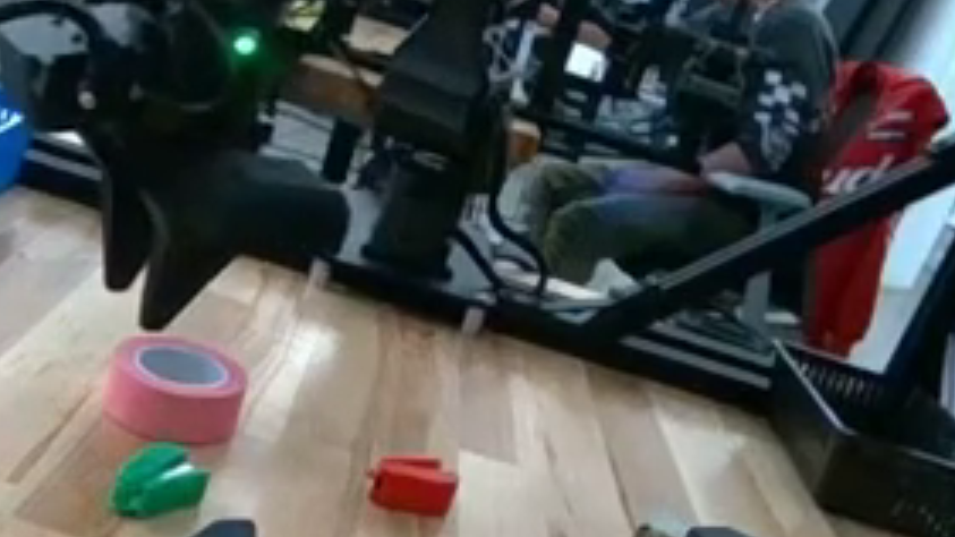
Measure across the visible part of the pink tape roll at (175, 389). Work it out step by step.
Real span ≈ 6.2 cm
Edge pixels: (106, 377), (240, 403)
Span in the image = √((240 − 106)² + (403 − 377)²) = 136 px
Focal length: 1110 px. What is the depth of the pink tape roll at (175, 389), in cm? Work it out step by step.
Depth = focal length × real span ÷ span in the image = 1110 × 6.2 ÷ 136 = 50.6 cm
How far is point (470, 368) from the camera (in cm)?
72.4
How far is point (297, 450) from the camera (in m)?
0.545
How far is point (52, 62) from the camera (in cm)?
40.8
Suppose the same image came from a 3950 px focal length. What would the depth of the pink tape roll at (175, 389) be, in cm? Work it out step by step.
Depth = focal length × real span ÷ span in the image = 3950 × 6.2 ÷ 136 = 180.1 cm
